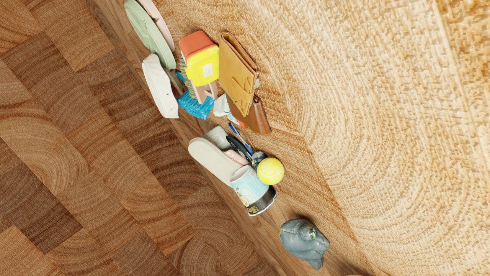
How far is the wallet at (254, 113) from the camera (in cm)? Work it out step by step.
Endpoints: (225, 94), (270, 133)
Physical span ≈ 12.6 cm
Span in the image = √((270 − 225)² + (133 − 94)²) = 60 px
Focal length ≈ 350 px
Distance from the camera = focal length × physical span ÷ span in the image = 350 × 12.6 ÷ 60 = 73.5 cm
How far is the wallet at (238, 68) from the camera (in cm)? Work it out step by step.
Endpoints: (225, 31), (244, 116)
Physical span ≈ 16.1 cm
Span in the image = √((244 − 225)² + (116 − 31)²) = 87 px
Distance from the camera = focal length × physical span ÷ span in the image = 350 × 16.1 ÷ 87 = 64.8 cm
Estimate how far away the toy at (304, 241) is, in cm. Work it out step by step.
Endpoints: (281, 225), (324, 252)
Physical span ≈ 14.1 cm
Span in the image = √((324 − 281)² + (252 − 225)²) = 51 px
Distance from the camera = focal length × physical span ÷ span in the image = 350 × 14.1 ÷ 51 = 96.8 cm
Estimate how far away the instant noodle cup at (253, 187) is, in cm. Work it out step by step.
Endpoints: (239, 168), (265, 210)
Physical span ≈ 14.6 cm
Span in the image = √((265 − 239)² + (210 − 168)²) = 49 px
Distance from the camera = focal length × physical span ÷ span in the image = 350 × 14.6 ÷ 49 = 104.3 cm
